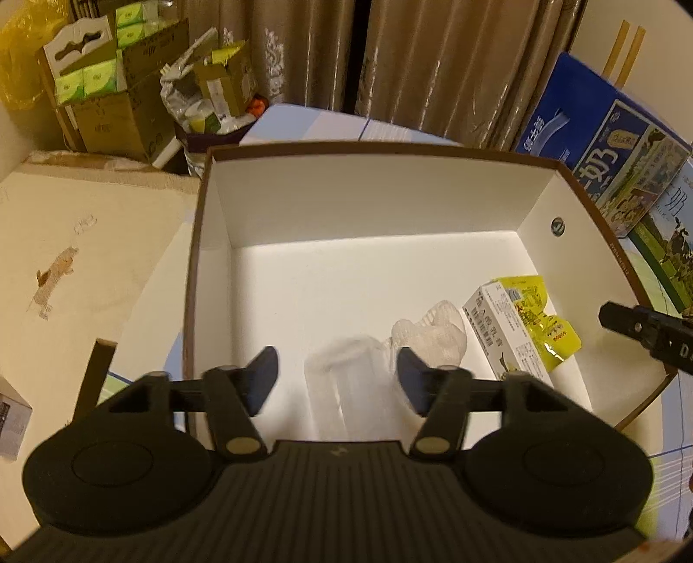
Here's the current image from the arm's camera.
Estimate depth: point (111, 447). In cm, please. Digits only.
4.9
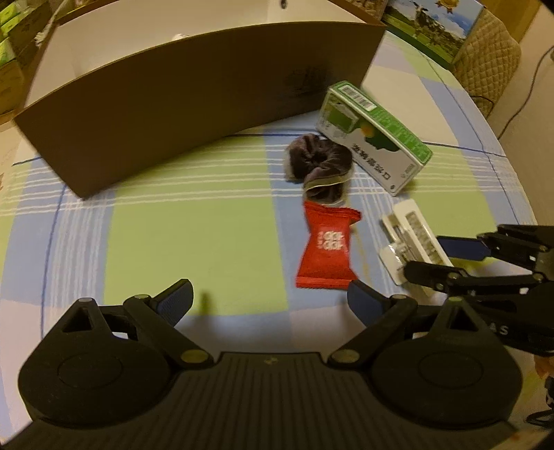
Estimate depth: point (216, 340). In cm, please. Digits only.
17.0
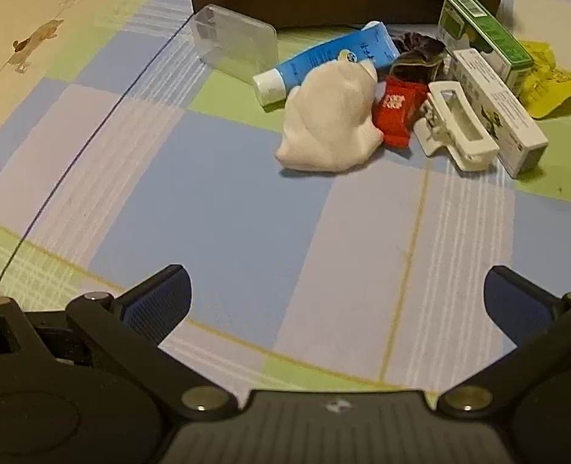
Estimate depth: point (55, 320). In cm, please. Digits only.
9.3
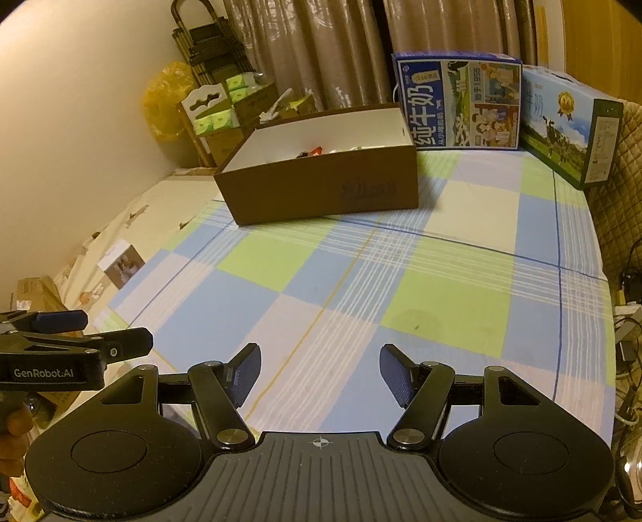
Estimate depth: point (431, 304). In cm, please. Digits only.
35.1
